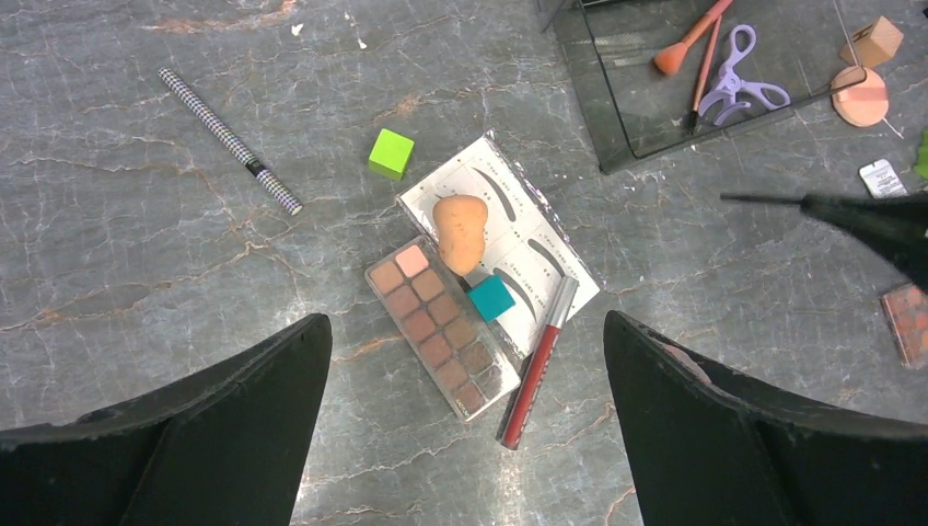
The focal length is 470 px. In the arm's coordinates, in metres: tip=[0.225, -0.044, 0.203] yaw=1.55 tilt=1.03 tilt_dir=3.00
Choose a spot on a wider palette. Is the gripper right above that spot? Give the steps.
Wider palette: at (445, 331)
Spot straight below the gripper: (413, 327)
Offset right in the picture ≈ 0.023 m
Offset up in the picture ≈ -0.003 m
Picture right, in the arm's axes = (cos(yaw), sin(yaw)) = (cos(1.55), sin(1.55)) = (0.021, 1.000)
Picture up, in the arm's axes = (-sin(yaw), cos(yaw)) = (-1.000, 0.021)
Move = offset right × picture right + offset up × picture up = 0.023 × (0.021, 1.000) + (-0.003) × (-1.000, 0.021) = (0.003, 0.023) m
New position = tip + move = (0.225, -0.044) + (0.003, 0.023) = (0.228, -0.021) m
Length of the move = √(0.003² + 0.023²) = 0.023 m
Lined up (within 0.02 m)? 0.023 ≥ 0.02, so no
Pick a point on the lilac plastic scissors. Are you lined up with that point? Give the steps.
Lilac plastic scissors: at (729, 84)
Spot straight below the gripper: (413, 327)
Offset right in the picture ≈ 0.259 m
Offset up in the picture ≈ 0.199 m
Picture right, in the arm's axes = (cos(yaw), sin(yaw)) = (cos(1.55), sin(1.55)) = (0.021, 1.000)
Picture up, in the arm's axes = (-sin(yaw), cos(yaw)) = (-1.000, 0.021)
Move = offset right × picture right + offset up × picture up = 0.259 × (0.021, 1.000) + 0.199 × (-1.000, 0.021) = (-0.194, 0.263) m
New position = tip + move = (0.225, -0.044) + (-0.194, 0.263) = (0.031, 0.219) m
Length of the move = √((-0.194)² + 0.263²) = 0.327 m
Lined up (within 0.02 m)? 0.327 ≥ 0.02, so no
